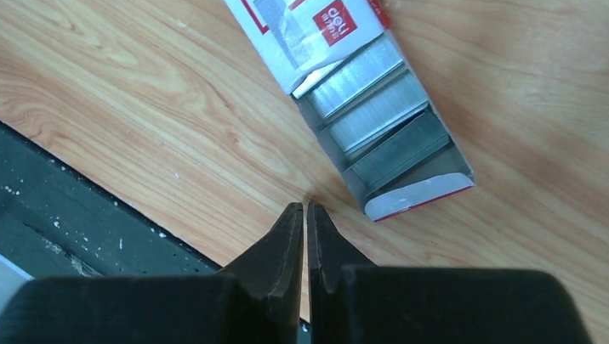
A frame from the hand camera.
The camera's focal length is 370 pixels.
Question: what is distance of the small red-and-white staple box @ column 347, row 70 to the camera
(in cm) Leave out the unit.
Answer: 11.6

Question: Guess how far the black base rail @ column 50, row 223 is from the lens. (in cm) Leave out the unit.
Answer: 23.1

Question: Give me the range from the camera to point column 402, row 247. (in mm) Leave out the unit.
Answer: 146

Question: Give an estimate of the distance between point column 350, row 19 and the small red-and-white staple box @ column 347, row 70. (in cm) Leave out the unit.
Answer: 1.6

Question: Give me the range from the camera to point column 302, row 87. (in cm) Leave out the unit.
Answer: 12.2

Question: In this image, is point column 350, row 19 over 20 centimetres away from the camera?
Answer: No.

